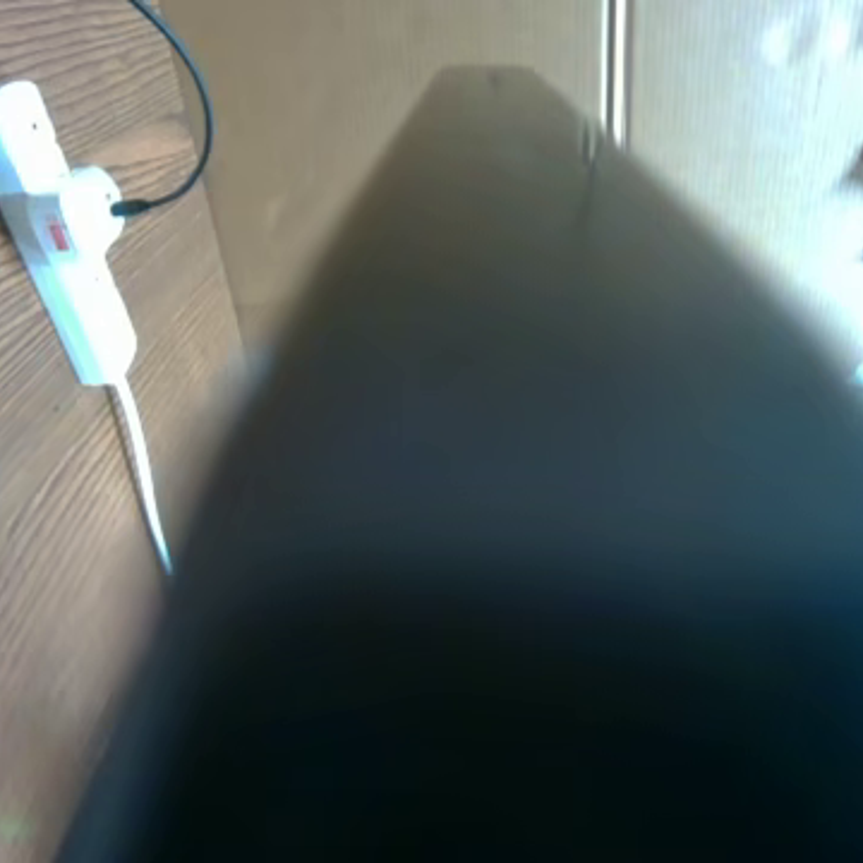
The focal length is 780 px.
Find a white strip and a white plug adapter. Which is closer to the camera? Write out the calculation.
White strip: pixel (118, 387), depth ≈ 61.3 cm
White plug adapter: pixel (53, 202), depth ≈ 47.3 cm
Depths: 47.3 < 61.3
Closer: white plug adapter
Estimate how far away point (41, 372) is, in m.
0.520
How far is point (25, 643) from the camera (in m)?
0.487
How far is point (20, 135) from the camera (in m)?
0.469
